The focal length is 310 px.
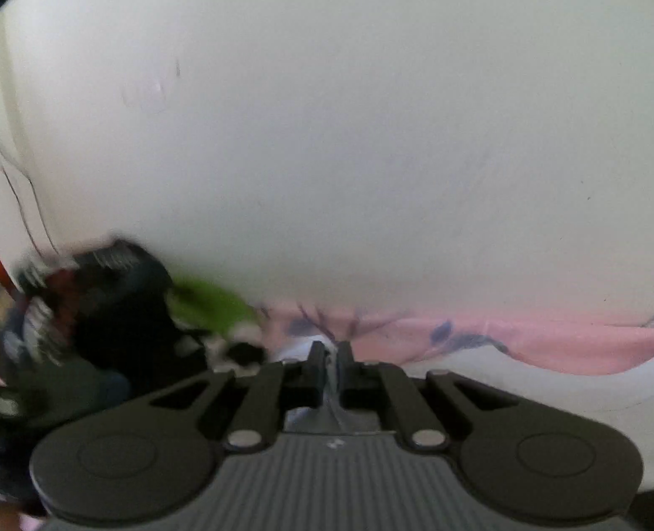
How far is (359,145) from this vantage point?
0.473 feet

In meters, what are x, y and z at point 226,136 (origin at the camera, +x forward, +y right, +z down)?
(0.173, -0.061, -0.079)

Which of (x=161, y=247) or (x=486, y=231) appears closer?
(x=486, y=231)

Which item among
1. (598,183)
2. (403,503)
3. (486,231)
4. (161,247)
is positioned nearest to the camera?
(403,503)

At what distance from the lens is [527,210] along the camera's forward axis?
0.408ft

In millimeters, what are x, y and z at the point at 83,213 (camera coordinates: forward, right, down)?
(348, -355, -78)

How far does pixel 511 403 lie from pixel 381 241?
12.1 centimetres

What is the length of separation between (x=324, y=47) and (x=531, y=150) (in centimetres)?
10.4

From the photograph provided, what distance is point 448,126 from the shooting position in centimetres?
12.0

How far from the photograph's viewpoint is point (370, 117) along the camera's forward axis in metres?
0.13

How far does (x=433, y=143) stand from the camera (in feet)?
0.42

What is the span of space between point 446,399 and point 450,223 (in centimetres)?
10.1

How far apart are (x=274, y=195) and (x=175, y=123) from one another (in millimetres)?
92

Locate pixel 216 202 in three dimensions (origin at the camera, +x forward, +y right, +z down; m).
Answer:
(0.210, -0.079, -0.045)

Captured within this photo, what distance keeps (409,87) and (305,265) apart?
0.13m

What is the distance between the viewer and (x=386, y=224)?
0.17 meters

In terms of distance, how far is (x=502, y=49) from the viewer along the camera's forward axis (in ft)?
0.29

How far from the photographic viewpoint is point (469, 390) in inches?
2.90

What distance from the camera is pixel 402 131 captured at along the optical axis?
131mm

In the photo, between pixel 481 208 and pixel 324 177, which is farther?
pixel 324 177

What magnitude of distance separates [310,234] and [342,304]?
5.7 centimetres

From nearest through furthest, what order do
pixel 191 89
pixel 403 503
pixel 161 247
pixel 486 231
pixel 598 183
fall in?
pixel 403 503, pixel 598 183, pixel 486 231, pixel 191 89, pixel 161 247

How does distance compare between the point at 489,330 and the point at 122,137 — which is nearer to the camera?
the point at 489,330
